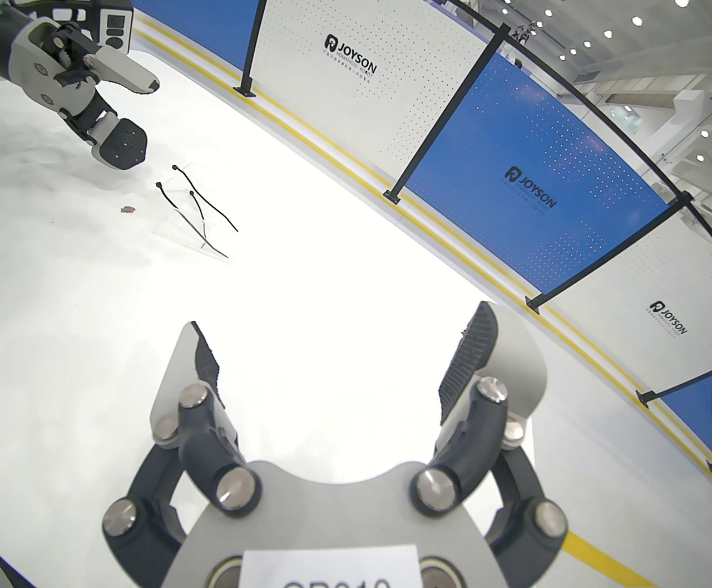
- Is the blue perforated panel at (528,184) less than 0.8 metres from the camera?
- No.
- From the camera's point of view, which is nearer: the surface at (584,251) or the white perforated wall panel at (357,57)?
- The white perforated wall panel at (357,57) is nearer the lens.
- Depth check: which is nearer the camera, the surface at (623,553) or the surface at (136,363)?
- The surface at (136,363) is nearer the lens.
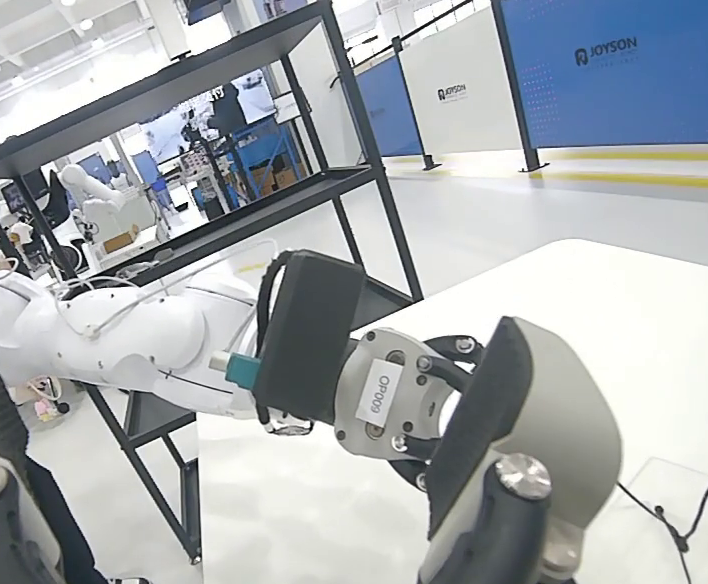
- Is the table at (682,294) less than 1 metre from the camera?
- Yes.
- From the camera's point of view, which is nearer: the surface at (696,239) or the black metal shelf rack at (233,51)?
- The black metal shelf rack at (233,51) is nearer the lens.
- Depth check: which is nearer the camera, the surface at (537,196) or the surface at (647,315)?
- The surface at (647,315) is nearer the lens.
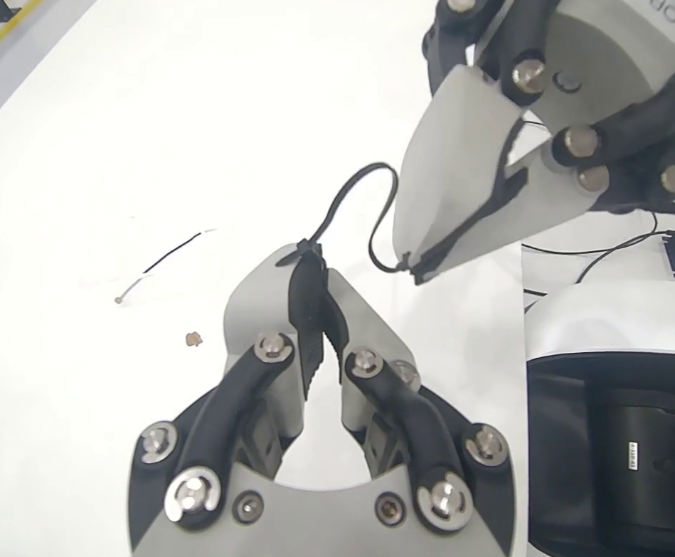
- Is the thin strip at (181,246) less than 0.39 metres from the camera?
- Yes.
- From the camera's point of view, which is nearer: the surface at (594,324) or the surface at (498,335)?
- The surface at (498,335) is nearer the lens.
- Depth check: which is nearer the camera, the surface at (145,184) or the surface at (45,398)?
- The surface at (45,398) is nearer the lens.
